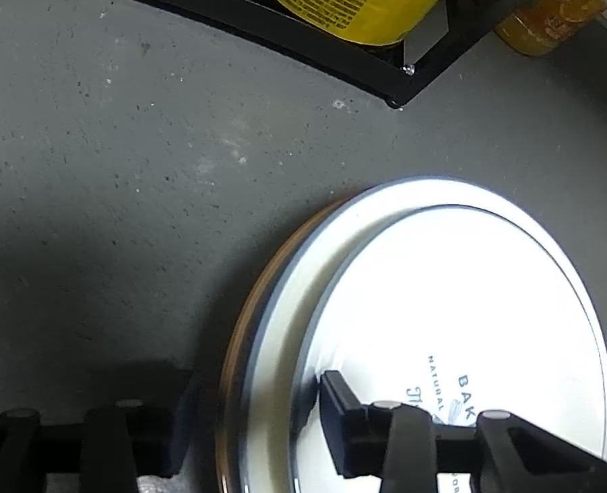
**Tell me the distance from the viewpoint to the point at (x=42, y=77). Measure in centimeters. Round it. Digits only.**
18

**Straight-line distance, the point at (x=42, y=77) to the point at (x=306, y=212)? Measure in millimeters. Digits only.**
131

